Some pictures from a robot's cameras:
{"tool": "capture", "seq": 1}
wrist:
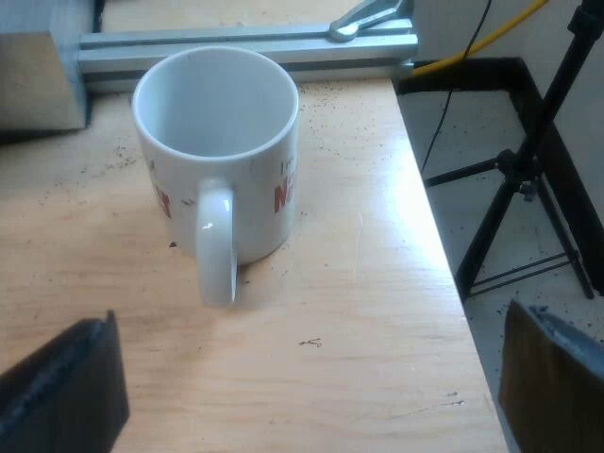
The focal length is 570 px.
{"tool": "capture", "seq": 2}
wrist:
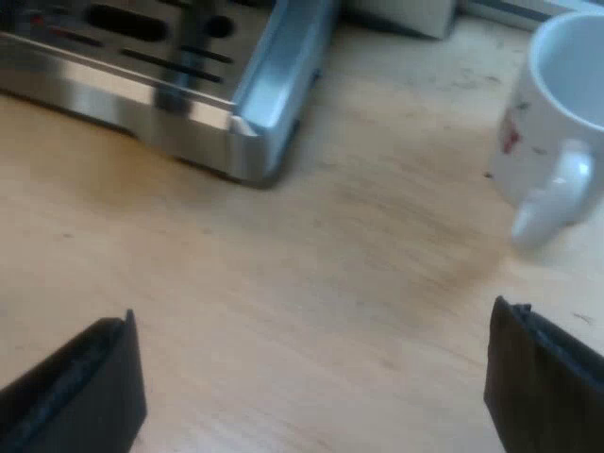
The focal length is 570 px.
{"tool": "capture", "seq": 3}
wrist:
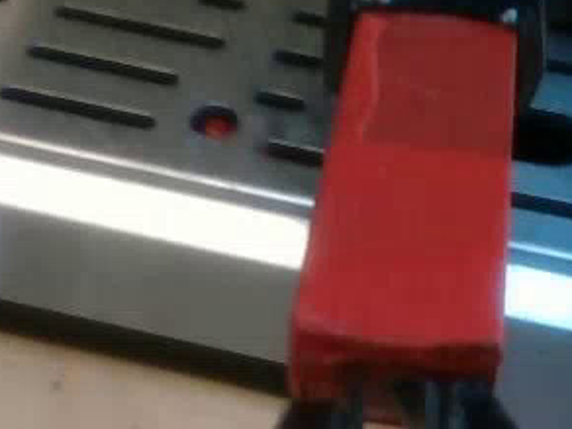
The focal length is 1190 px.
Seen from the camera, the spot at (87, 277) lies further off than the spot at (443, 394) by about 0.158 m.
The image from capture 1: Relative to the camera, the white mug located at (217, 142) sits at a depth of 0.359 m.
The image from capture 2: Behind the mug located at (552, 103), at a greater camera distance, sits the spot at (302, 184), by 0.095 m.
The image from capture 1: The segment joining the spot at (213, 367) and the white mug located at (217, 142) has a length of 0.139 m.
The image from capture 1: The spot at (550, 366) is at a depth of 0.090 m.
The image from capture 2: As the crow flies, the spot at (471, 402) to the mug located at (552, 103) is 0.162 m.
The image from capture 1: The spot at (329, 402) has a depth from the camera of 0.298 m.
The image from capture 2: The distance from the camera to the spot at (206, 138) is 0.331 m.
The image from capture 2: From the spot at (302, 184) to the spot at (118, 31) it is 0.142 m.
